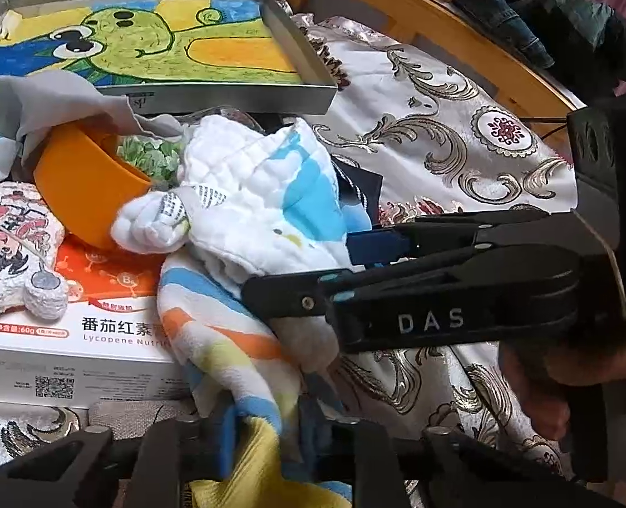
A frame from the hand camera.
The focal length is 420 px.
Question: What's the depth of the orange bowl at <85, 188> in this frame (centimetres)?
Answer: 17.1 centimetres

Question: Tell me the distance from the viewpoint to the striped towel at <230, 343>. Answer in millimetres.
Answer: 154 millimetres

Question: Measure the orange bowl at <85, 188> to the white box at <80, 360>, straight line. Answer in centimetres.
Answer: 8.1 centimetres

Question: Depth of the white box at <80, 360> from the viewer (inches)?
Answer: 5.5 inches

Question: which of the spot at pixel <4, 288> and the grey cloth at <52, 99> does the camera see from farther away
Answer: the grey cloth at <52, 99>

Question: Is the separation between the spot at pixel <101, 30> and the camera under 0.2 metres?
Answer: no

